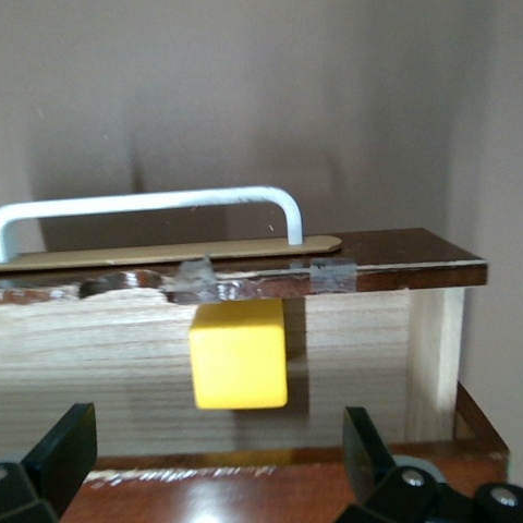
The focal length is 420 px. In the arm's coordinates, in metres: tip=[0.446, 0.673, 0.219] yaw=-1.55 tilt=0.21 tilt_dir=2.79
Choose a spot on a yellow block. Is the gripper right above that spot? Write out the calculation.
Yellow block: at (238, 337)
Going straight down, the gripper lands at: (238, 338)
Offset right in the picture: about -0.001 m
Offset up in the picture: about 0.001 m
Picture right, in the arm's axes = (cos(yaw), sin(yaw)) = (cos(-1.55), sin(-1.55)) = (0.021, -1.000)
Picture up, in the arm's axes = (-sin(yaw), cos(yaw)) = (1.000, 0.021)
Move = offset right * picture right + offset up * picture up = -0.001 * (0.021, -1.000) + 0.001 * (1.000, 0.021) = (0.001, 0.001) m
Target = tip + move = (0.446, 0.673) + (0.001, 0.001) = (0.447, 0.674) m
Length of the move = sqrt(0.001^2 + 0.001^2) = 0.001 m
Lined up (within 0.02 m)? 0.001 < 0.02, so yes
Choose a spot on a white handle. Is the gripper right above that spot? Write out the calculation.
White handle: at (2, 251)
Going straight down, the gripper lands at: (238, 338)
Offset right in the picture: about -0.127 m
Offset up in the picture: about 0.046 m
Picture right, in the arm's axes = (cos(yaw), sin(yaw)) = (cos(-1.55), sin(-1.55)) = (0.021, -1.000)
Picture up, in the arm's axes = (-sin(yaw), cos(yaw)) = (1.000, 0.021)
Move = offset right * picture right + offset up * picture up = -0.127 * (0.021, -1.000) + 0.046 * (1.000, 0.021) = (0.043, 0.128) m
Target = tip + move = (0.446, 0.673) + (0.043, 0.128) = (0.489, 0.801) m
Length of the move = sqrt(0.043^2 + 0.128^2) = 0.135 m
Lined up (within 0.02 m)? 0.135 >= 0.02, so no
